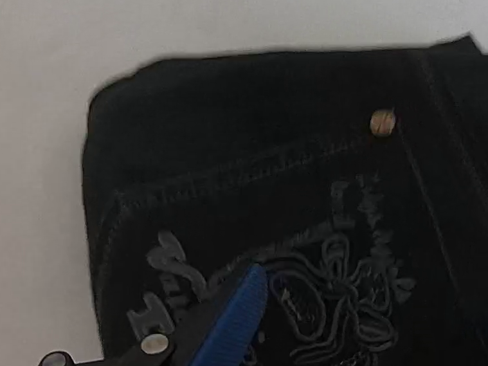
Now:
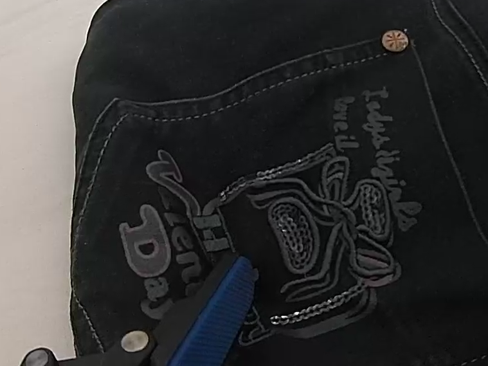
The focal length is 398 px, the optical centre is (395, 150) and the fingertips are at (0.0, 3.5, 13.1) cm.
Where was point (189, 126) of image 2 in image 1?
[190, 208]
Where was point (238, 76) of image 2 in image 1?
[235, 158]
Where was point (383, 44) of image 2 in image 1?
[371, 129]
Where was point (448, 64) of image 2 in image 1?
[435, 145]
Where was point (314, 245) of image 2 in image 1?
[320, 315]
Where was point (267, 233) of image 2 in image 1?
[272, 302]
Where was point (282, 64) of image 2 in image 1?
[276, 149]
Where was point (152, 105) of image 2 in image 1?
[154, 186]
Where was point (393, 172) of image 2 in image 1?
[391, 251]
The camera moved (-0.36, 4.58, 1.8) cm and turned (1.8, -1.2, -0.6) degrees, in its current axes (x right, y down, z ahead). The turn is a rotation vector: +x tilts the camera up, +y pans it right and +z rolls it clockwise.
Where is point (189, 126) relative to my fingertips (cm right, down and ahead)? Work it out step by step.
In image 1: (190, 208)
Lens distortion: too large to triangulate
Estimated depth ≈ 13.5 cm
Right of the camera ≈ -7.7 cm
Down from the camera ≈ -0.9 cm
Offset = (right, down, depth) - fingertips = (-7.7, -0.9, 13.5) - (0.0, 3.5, 13.1) = (-7.7, -4.4, 0.4) cm
Is that point where the fingertips would close? no
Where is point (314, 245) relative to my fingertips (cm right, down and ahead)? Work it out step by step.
In image 1: (320, 315)
Lens distortion: too large to triangulate
Estimated depth ≈ 12.3 cm
Right of the camera = (x - centre x) × depth / focal length = (314 - 395) × 12.3 / 398 = -2.5 cm
Down from the camera = (y - centre y) × depth / focal length = (245 - 150) × 12.3 / 398 = 2.9 cm
Offset = (right, down, depth) - fingertips = (-2.5, 2.9, 12.3) - (0.0, 3.5, 13.1) = (-2.5, -0.6, -0.8) cm
Is that point where the fingertips would close? maybe
